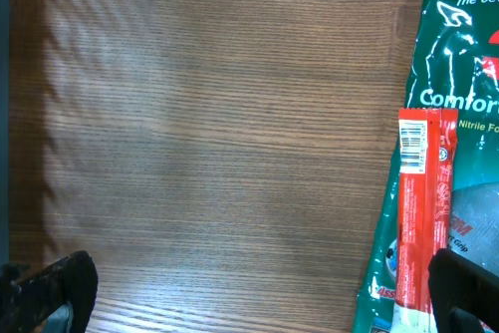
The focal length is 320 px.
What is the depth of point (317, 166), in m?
0.218
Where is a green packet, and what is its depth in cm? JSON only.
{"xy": [497, 60], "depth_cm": 18.1}
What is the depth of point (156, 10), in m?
0.222
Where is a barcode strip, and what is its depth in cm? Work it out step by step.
Position in the image: (413, 128)
Endpoints: (413, 121), (413, 172)
Span in pixels = 172 - 121 = 51 px
Real span ≈ 3.1 cm
Depth = focal length · real span / span in pixels = 320 · 3.1 / 51 = 19.5 cm
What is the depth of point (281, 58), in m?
0.216
